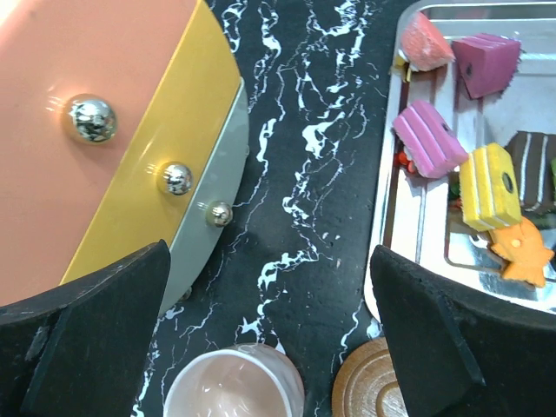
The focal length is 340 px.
1. Which side of the pink sweet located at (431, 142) do I nudge, right or left, so it ends up farther from the middle of the image?
left
2. Sweeping upward from the bottom border of the picture, would the pink sweet be reached after the pink cup?
yes
3. Rotate the picture so its left edge becomes the top. Is the pink sweet now above or below the pink cup?
below
4. The tray located at (413, 223) lands on which side, left or right, if the image is flipped top-to-bottom?
right
